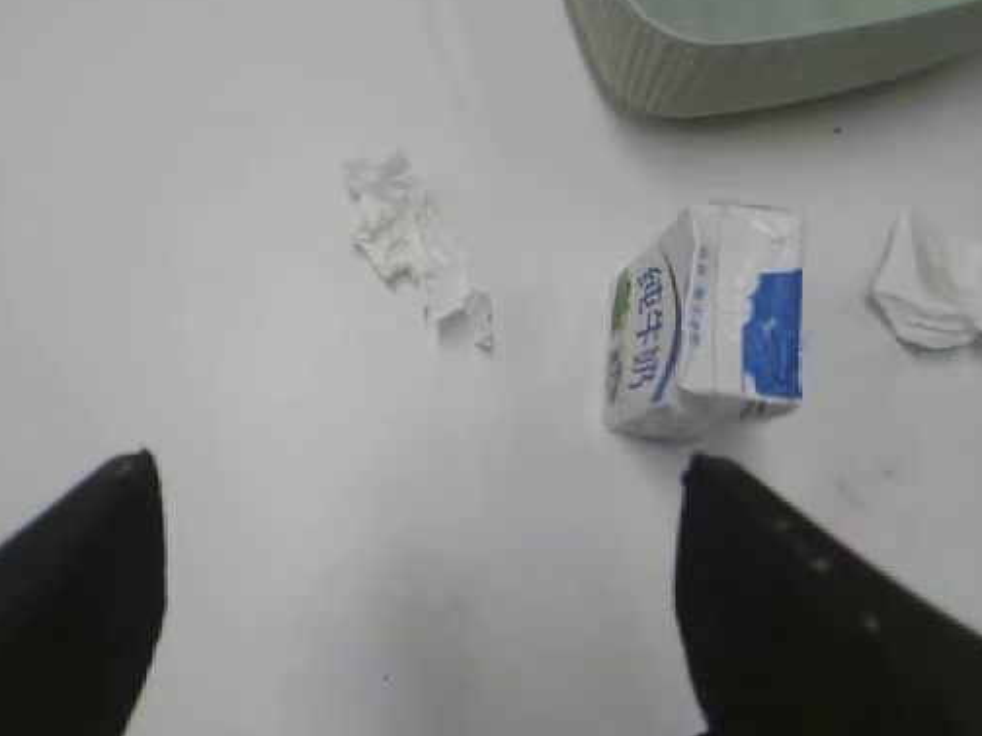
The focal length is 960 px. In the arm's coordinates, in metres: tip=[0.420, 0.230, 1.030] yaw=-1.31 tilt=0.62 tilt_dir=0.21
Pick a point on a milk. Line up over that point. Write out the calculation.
Milk: at (705, 313)
Going straight down, the gripper lands at: (384, 527)
Gap right in the picture ≈ 0.099 m
Gap up in the picture ≈ 0.067 m
Picture right, in the arm's axes = (cos(yaw), sin(yaw)) = (cos(-1.31), sin(-1.31)) = (0.258, -0.966)
Picture up, in the arm's axes = (-sin(yaw), cos(yaw)) = (0.966, 0.258)
Move = gap right × picture right + gap up × picture up = 0.099 × (0.258, -0.966) + 0.067 × (0.966, 0.258) = (0.090, -0.078) m
Goal = tip + move = (0.420, 0.230) + (0.090, -0.078) = (0.510, 0.152) m
Length of the move = √(0.090² + (-0.078)²) = 0.119 m
Lined up to begin with (within 0.02 m)? 0.119 ≥ 0.02, so no
